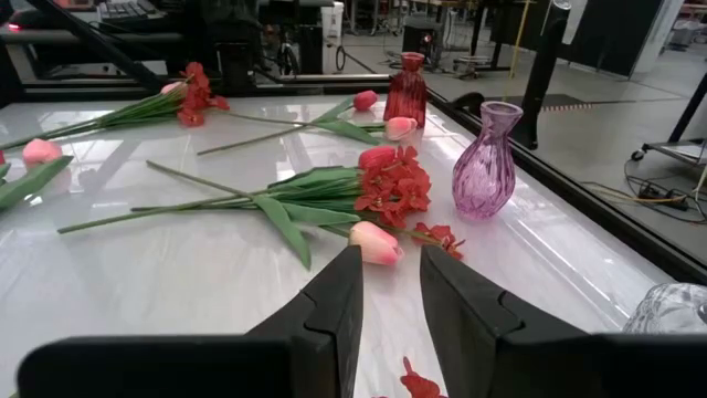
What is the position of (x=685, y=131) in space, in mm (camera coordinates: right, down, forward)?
(2520, -540, 2717)

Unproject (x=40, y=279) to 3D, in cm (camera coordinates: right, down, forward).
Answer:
(-23.0, 5.6, 25.4)

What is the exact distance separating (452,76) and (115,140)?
4.192 m

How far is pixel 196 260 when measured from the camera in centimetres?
28.0

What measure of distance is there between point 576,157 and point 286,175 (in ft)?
8.553

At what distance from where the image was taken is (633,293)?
0.902 feet

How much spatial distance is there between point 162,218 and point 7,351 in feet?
0.452

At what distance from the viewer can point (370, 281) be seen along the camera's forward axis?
0.271 m

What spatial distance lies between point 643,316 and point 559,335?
148mm

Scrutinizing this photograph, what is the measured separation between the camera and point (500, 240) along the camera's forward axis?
0.320 m

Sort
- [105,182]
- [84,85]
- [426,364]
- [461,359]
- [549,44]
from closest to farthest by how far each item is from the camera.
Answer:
[461,359]
[426,364]
[105,182]
[84,85]
[549,44]

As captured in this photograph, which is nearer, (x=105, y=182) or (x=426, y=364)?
(x=426, y=364)

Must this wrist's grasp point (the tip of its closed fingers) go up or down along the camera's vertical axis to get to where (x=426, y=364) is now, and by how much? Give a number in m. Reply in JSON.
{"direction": "down", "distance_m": 0.081}

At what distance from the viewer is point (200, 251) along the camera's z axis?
28.8 centimetres

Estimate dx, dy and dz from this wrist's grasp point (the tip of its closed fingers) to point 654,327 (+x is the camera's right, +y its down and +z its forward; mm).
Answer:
(120, 37, 46)

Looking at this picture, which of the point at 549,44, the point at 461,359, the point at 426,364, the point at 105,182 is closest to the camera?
the point at 461,359

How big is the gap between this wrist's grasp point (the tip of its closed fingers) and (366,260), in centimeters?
17.7

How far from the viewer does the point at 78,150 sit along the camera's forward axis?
0.419m

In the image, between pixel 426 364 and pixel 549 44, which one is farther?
pixel 549 44

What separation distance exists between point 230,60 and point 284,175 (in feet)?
1.179

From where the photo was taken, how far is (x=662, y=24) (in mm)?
4326

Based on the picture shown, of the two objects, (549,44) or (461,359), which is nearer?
(461,359)

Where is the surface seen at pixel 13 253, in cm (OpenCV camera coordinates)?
(-26.8, 4.1, 27.4)

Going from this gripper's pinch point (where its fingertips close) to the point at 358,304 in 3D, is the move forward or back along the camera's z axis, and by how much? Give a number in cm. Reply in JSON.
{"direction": "back", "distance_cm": 2.8}

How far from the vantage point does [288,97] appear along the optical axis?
2.099ft

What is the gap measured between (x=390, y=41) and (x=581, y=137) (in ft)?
9.320

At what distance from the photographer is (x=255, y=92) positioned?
0.658m
